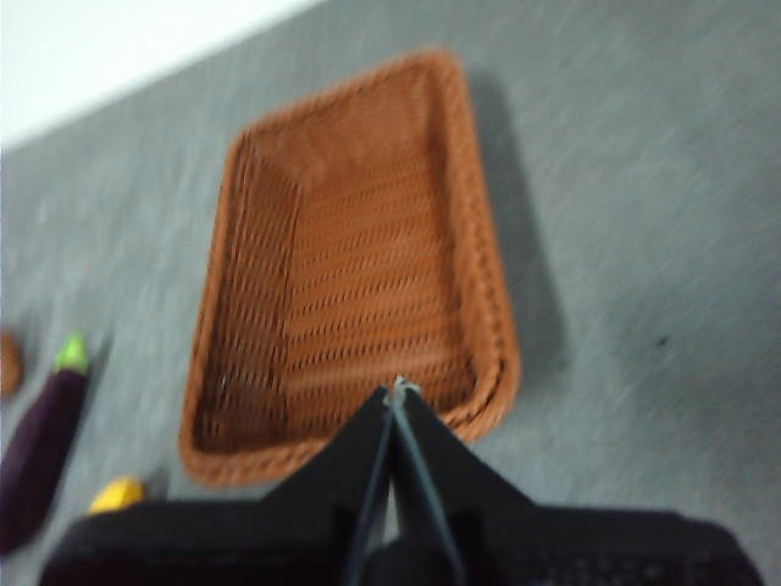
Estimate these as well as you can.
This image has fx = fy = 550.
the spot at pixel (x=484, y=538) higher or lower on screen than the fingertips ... lower
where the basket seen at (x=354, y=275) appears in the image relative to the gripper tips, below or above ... above
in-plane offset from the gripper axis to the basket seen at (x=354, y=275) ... left: 3 centimetres, down: 6 centimetres
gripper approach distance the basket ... 25 centimetres
